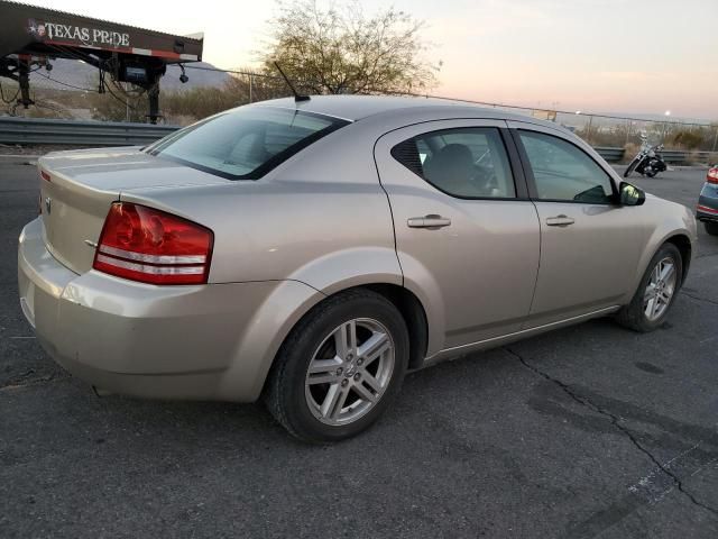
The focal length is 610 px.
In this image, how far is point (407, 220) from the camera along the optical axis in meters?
2.86

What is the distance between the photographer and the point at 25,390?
10.0 ft

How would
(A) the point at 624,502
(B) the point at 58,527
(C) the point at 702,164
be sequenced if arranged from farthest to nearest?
(C) the point at 702,164 → (A) the point at 624,502 → (B) the point at 58,527

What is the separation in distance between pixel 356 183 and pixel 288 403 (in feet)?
3.35

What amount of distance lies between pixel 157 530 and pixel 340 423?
0.93 m

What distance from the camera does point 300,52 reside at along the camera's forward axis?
20391mm

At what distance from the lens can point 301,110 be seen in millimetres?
3301

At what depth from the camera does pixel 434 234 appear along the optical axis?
2963 mm

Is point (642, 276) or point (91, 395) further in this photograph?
point (642, 276)

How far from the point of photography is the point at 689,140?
96.5 feet

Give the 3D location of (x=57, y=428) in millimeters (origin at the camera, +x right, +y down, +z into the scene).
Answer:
(-1362, 718, 2756)

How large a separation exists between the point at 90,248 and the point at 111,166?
566 millimetres

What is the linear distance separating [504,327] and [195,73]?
15324 millimetres

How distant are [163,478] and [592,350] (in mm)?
3018

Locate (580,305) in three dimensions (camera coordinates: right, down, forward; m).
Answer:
(1.44, 0.24, 3.96)

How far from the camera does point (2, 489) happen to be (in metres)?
2.31

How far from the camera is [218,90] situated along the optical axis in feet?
62.6

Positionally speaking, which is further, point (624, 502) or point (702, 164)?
point (702, 164)

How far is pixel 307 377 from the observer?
2658mm

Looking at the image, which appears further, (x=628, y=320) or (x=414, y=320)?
(x=628, y=320)

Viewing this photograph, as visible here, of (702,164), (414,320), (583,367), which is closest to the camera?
(414,320)

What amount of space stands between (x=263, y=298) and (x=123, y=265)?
21.3 inches

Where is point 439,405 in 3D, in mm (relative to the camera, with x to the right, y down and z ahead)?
(432, 735, 3287)
